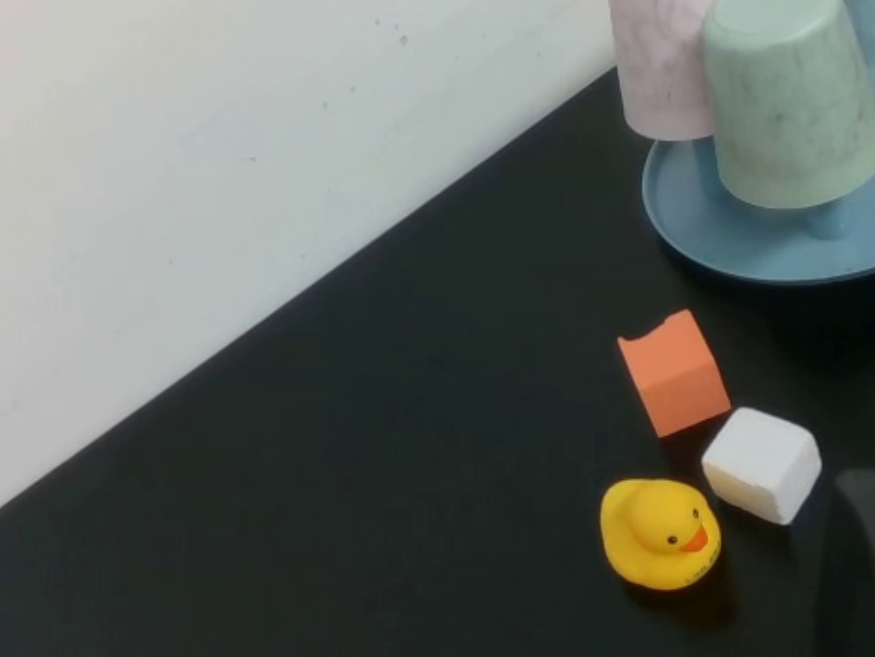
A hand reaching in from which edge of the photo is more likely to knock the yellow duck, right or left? right
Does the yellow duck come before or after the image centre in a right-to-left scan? before
